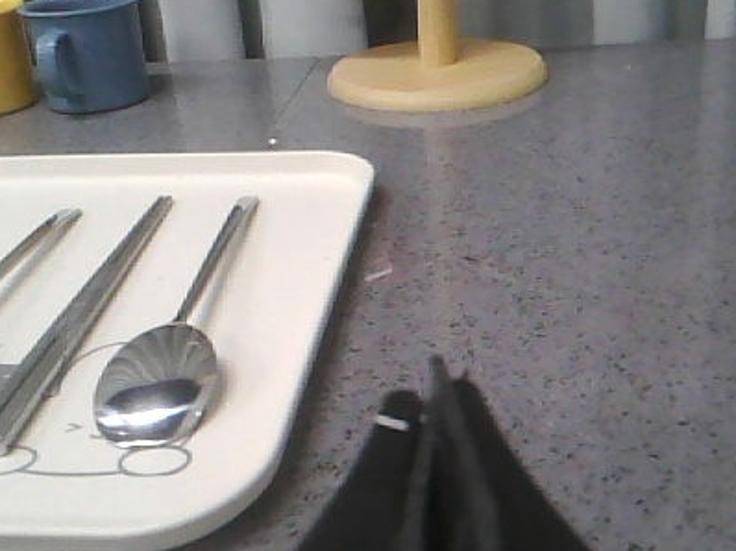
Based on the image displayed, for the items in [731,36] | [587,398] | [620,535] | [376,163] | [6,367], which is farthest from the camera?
[731,36]

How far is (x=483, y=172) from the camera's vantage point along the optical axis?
454 mm

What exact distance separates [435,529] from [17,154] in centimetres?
50.3

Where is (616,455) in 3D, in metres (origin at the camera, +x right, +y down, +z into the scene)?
(0.069, 0.050, 0.256)

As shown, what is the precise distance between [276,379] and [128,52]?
1.240ft

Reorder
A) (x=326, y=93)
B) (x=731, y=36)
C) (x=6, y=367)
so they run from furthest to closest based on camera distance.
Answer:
(x=731, y=36) > (x=326, y=93) > (x=6, y=367)

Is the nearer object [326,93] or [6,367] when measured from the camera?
[6,367]

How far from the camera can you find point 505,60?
1.986 ft

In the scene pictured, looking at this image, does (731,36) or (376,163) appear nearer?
(376,163)

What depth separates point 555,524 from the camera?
8.2 centimetres

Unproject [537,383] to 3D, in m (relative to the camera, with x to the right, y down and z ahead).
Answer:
(0.054, 0.034, 0.289)

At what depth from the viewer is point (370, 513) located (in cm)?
8.5

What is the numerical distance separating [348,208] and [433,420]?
12.70 inches

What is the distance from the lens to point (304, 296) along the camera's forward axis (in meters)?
0.35

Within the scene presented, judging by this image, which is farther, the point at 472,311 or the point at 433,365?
the point at 472,311

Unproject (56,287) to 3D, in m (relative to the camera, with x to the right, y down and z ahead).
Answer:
(-0.125, 0.004, 0.376)

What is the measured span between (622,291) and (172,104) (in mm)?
372

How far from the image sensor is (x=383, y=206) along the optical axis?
426mm

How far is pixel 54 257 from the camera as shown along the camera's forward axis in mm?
400

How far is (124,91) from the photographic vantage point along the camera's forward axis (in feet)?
2.00

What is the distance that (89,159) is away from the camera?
478mm

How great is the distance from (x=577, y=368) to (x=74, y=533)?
15.5 cm

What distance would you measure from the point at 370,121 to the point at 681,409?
0.32 m
